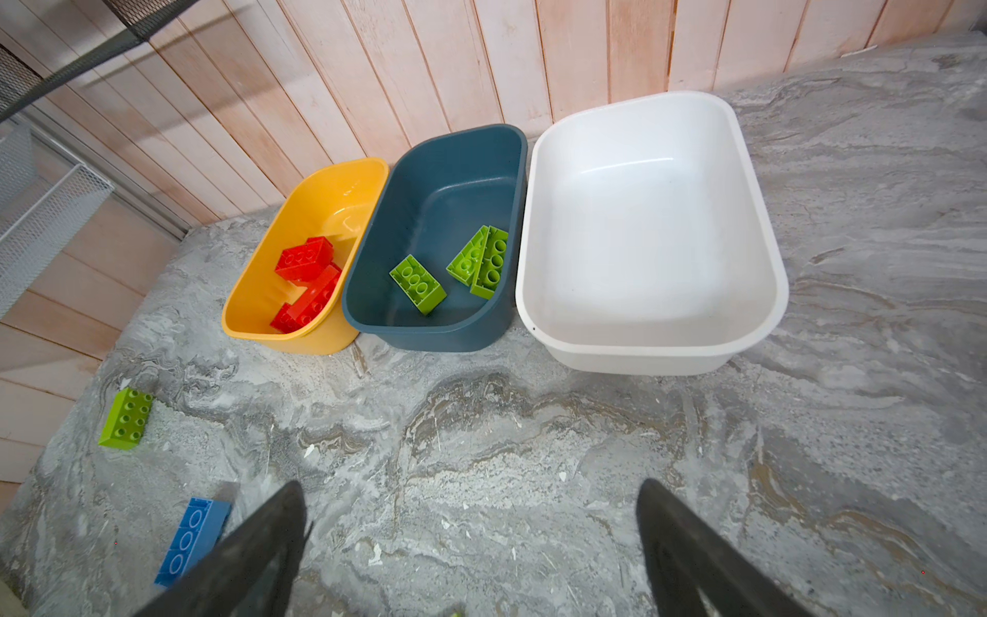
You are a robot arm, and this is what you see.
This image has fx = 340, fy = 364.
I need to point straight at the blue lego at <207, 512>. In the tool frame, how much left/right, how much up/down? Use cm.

Left: 25.1 cm, down: 22.0 cm.

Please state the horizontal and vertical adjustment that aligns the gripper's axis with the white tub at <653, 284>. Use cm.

Right: 15.6 cm, down: 3.3 cm.

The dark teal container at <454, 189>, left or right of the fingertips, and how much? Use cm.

Left: 3.0 cm.

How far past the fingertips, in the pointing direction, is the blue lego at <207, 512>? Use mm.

143 mm.

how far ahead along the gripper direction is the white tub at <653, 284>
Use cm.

21.8 cm.

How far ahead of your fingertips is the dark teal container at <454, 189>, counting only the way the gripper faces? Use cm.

40.9 cm.

